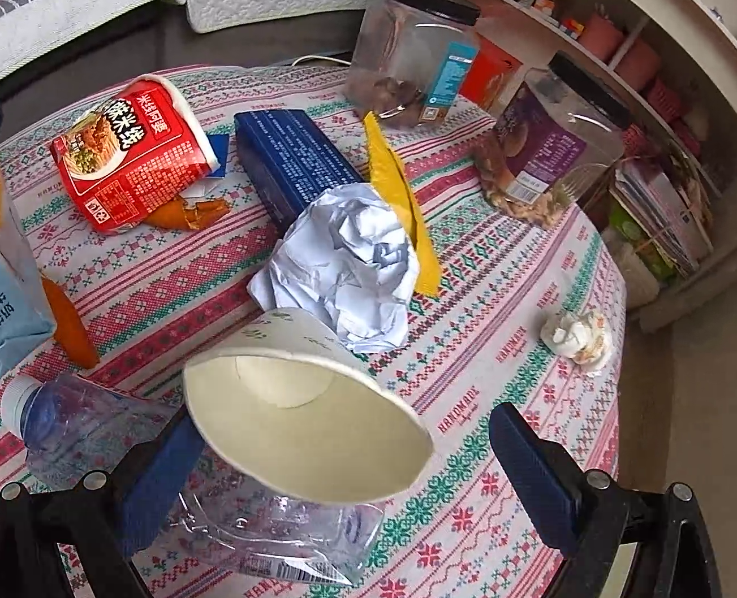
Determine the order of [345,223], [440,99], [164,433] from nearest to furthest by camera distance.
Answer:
[164,433]
[345,223]
[440,99]

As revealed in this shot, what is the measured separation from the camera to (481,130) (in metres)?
0.386

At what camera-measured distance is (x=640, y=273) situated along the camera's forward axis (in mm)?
666

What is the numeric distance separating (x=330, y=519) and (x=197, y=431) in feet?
0.313

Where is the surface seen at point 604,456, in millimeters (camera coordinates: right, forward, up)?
(202, 221, -130)

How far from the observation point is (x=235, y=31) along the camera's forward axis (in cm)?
54.7

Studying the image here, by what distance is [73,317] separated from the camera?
13.6 centimetres

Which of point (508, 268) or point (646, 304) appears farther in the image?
point (646, 304)

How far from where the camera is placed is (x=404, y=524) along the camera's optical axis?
0.158 meters

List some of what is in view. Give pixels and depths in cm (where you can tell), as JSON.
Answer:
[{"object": "tablecloth", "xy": [491, 485], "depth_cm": 18.2}, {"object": "wad", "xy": [350, 264], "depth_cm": 15.1}, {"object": "bottle", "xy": [237, 507], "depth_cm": 13.8}, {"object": "paper cup", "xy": [310, 411]}]

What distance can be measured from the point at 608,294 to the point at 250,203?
37.2 cm

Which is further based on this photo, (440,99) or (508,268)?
(440,99)

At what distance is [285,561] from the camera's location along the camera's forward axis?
13.1cm

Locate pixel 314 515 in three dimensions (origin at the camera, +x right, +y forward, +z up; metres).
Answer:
(-0.026, 0.148, -0.108)

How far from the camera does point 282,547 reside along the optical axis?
13.4 cm

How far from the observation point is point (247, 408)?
4.32 inches

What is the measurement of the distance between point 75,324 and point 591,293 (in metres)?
0.411

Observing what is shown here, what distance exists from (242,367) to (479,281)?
0.202 metres
